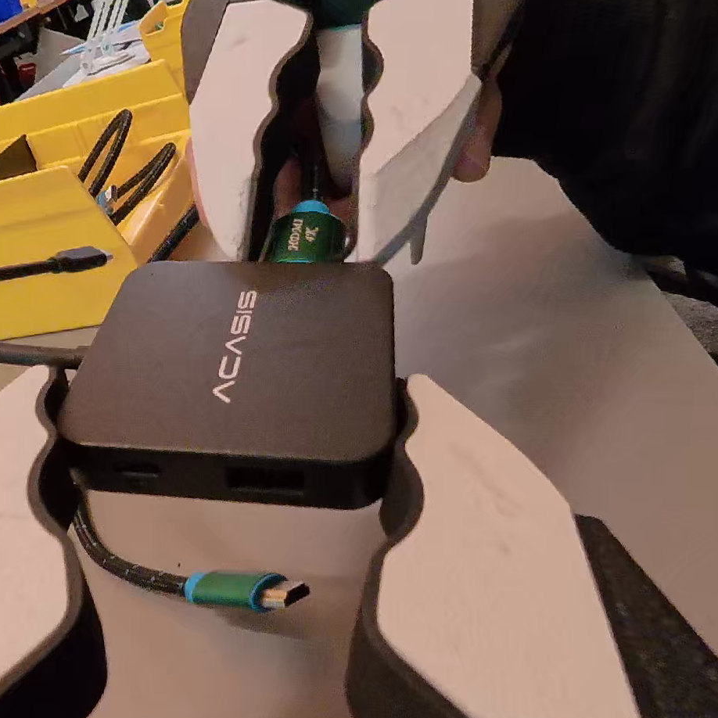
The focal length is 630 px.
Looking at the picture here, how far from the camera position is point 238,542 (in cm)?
23.1

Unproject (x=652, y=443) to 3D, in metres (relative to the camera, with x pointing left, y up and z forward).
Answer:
(-0.100, -0.033, 0.250)

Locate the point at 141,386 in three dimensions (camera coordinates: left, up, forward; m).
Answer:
(0.041, -0.006, 0.112)

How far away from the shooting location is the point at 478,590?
0.079m

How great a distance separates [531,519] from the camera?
9.2 cm

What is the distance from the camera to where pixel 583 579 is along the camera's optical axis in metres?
0.083

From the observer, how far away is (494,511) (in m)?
0.093

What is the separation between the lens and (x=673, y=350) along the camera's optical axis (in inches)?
11.45

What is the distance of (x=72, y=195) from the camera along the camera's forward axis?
32.2 cm

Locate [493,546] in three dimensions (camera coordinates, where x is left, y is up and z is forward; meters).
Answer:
(-0.017, -0.026, 0.086)

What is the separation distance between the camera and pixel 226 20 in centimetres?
19.4

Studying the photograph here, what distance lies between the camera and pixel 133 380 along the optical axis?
0.114 m
